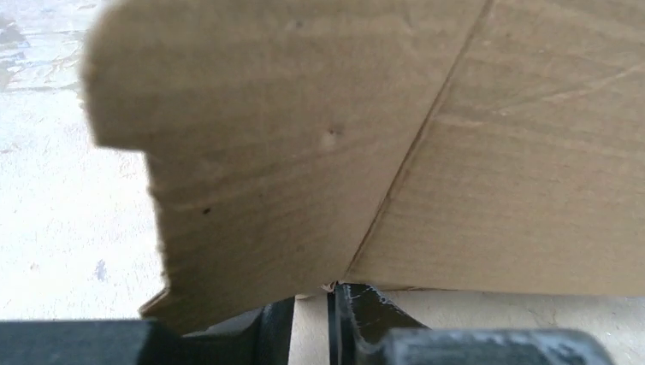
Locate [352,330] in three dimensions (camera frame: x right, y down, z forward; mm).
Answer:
(6, 31, 75)

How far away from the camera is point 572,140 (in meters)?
0.076

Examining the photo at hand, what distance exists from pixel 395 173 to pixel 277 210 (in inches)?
0.95

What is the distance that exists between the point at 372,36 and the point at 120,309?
172 millimetres

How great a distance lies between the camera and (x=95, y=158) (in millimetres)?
222

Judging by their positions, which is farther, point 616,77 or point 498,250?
point 498,250

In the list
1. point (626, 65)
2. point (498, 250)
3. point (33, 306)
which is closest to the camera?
point (626, 65)

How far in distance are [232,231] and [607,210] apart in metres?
0.094

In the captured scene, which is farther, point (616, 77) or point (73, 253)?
point (73, 253)

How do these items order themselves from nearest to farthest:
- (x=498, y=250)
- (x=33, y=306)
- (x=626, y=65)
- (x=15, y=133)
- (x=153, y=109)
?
1. (x=153, y=109)
2. (x=626, y=65)
3. (x=498, y=250)
4. (x=33, y=306)
5. (x=15, y=133)

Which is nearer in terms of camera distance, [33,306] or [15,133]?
[33,306]

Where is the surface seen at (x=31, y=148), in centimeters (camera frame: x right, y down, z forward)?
(-17.1, -2.0, 22.1)

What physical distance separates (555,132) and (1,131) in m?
0.285

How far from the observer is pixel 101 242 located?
0.619 ft

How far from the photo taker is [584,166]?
8.1 centimetres

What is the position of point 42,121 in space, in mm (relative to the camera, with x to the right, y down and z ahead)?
(-175, -38, 236)

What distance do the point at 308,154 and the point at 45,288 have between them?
0.570 ft

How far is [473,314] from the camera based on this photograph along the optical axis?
0.189m

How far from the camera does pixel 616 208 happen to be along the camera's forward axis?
9.2cm

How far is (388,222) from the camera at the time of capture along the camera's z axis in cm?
8.1

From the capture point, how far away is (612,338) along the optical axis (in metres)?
0.190

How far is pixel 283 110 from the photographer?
0.177ft

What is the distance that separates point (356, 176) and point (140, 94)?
0.038m
